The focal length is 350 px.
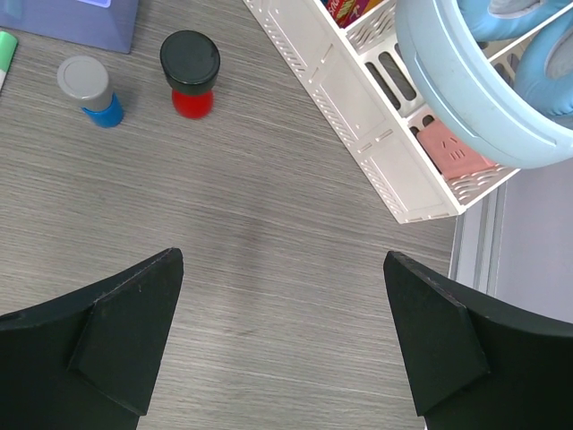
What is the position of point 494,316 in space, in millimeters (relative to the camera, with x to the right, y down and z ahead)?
(46, 23, 77)

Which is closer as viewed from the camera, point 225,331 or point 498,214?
point 225,331

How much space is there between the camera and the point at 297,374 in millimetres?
312

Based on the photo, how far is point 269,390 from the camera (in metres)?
0.305

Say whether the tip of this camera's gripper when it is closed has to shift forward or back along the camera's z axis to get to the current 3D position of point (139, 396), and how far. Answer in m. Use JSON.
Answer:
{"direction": "back", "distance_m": 0.042}

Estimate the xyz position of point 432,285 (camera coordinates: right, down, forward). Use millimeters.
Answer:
(42, 21, 102)

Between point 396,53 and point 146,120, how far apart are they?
0.853 ft

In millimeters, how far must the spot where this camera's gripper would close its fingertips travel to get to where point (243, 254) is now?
168

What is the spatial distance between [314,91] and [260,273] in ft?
0.582

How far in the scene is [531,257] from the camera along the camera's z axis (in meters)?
0.389

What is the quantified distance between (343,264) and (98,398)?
267mm

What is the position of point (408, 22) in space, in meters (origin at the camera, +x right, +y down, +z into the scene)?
(0.078, -0.123, 0.223)

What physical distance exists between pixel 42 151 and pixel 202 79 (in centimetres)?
15.3

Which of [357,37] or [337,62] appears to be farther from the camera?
[357,37]

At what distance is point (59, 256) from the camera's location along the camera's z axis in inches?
10.99

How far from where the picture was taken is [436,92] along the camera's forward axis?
0.222 m

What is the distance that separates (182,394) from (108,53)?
29.9 cm

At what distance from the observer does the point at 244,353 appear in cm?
30.4

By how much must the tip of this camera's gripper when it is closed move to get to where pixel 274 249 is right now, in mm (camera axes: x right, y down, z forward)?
(-9, 14, 170)

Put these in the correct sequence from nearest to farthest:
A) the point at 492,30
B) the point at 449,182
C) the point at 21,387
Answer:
the point at 21,387
the point at 492,30
the point at 449,182

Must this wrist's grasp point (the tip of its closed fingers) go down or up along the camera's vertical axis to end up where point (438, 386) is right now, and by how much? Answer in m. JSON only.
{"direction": "down", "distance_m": 0.030}

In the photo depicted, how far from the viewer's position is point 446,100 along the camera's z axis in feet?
0.719

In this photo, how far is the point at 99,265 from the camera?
285 mm

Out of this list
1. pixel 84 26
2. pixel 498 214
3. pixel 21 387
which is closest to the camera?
pixel 21 387

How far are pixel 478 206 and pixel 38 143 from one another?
441mm

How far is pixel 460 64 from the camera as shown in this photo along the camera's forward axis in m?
0.201

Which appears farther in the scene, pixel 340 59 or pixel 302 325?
pixel 302 325
